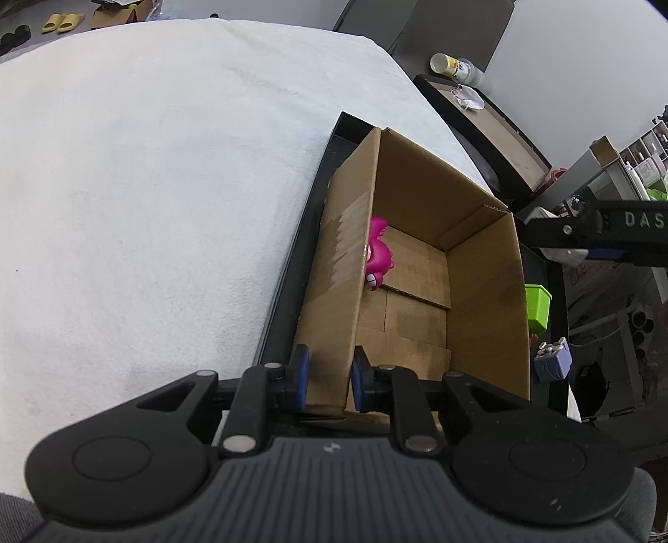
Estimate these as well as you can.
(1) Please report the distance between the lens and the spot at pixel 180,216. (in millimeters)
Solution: roughly 229 mm
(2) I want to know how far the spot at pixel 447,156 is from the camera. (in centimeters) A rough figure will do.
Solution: roughly 43 cm
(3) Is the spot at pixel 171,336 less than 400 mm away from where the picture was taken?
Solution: yes
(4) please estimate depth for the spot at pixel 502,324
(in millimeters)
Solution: roughly 229 mm
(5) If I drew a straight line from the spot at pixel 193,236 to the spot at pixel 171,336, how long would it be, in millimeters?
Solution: roughly 82 mm
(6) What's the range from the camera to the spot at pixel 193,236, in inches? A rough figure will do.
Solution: roughly 9 in
